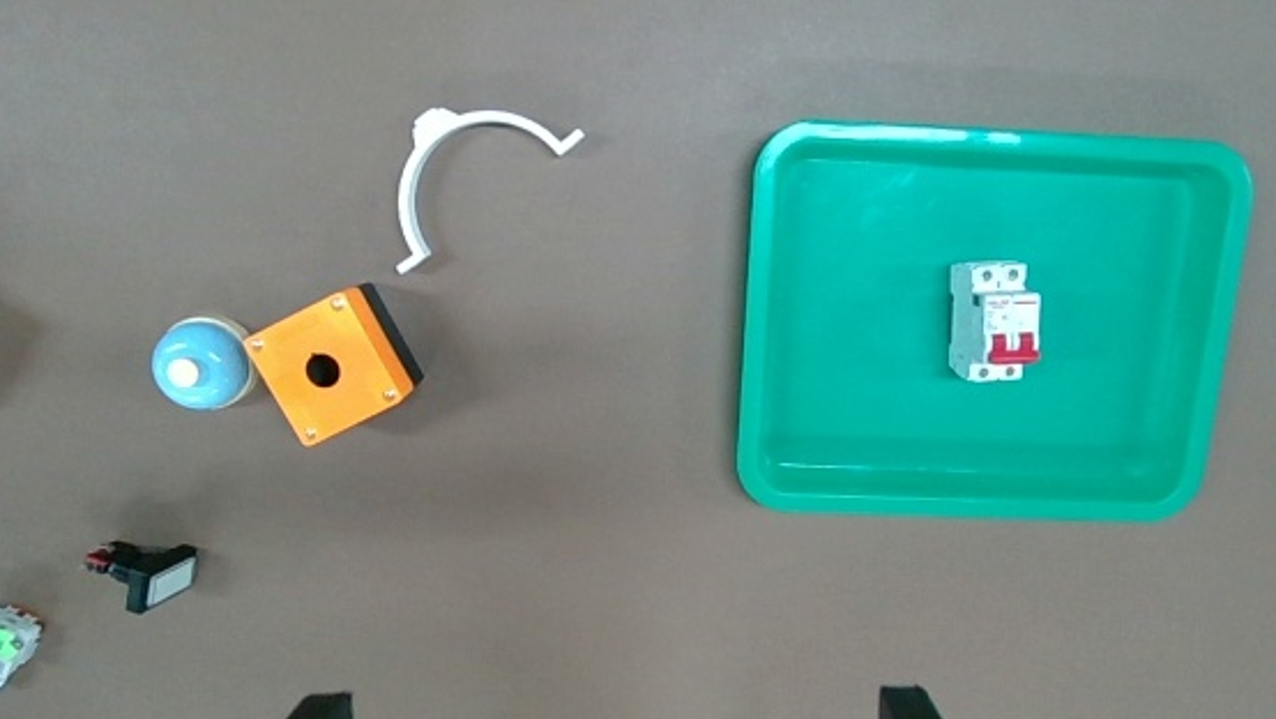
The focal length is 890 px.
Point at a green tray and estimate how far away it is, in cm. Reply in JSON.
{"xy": [1127, 229], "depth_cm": 61.2}
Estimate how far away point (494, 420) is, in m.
0.631
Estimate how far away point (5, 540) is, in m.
0.640
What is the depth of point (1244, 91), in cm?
59.5
